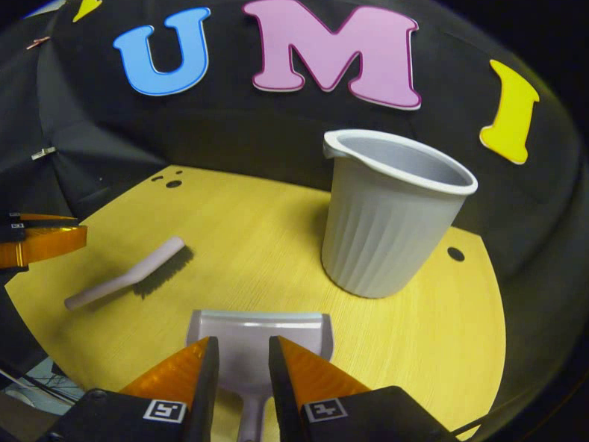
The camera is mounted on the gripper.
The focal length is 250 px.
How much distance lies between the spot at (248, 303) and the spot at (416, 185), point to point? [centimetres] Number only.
28.2

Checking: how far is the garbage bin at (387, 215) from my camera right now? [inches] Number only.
10.3

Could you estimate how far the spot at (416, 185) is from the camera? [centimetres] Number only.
21.3

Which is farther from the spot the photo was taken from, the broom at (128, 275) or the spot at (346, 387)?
broom at (128, 275)

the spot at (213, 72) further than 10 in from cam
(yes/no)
yes

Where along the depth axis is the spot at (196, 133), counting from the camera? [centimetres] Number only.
57.1

